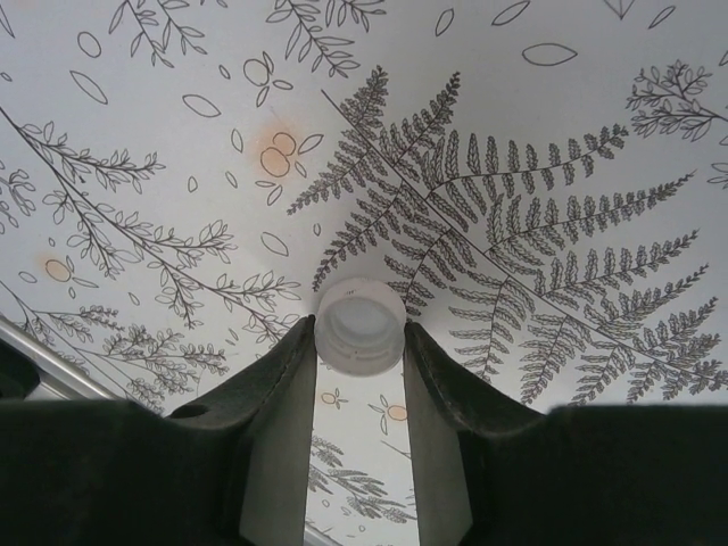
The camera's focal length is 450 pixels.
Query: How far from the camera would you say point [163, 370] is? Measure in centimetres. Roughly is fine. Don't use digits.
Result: eighteen centimetres
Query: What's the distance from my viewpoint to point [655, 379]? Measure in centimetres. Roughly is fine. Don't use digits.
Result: fifteen centimetres
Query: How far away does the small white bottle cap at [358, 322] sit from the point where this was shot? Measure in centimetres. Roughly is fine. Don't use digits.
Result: fourteen centimetres
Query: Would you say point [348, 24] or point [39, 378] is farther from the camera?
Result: point [39, 378]
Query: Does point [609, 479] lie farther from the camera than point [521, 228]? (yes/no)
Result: no
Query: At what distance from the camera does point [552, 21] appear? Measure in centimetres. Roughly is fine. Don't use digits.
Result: ten centimetres
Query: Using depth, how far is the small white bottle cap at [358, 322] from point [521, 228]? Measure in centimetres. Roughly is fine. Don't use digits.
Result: six centimetres
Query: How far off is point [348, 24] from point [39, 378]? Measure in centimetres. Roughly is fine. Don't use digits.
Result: nineteen centimetres
